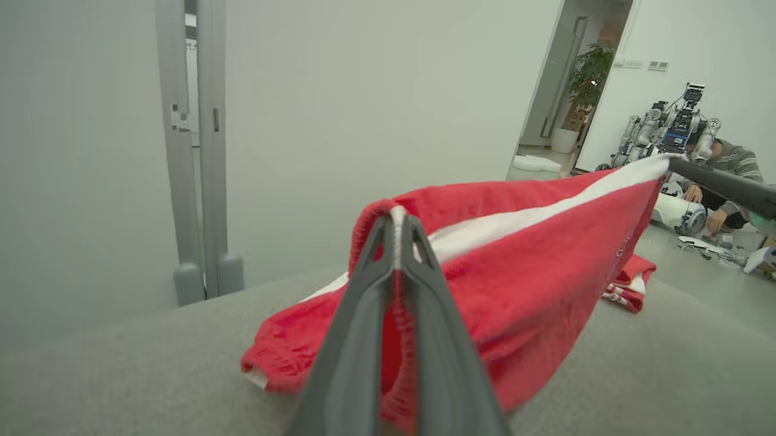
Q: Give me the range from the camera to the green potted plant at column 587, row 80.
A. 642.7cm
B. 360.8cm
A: B
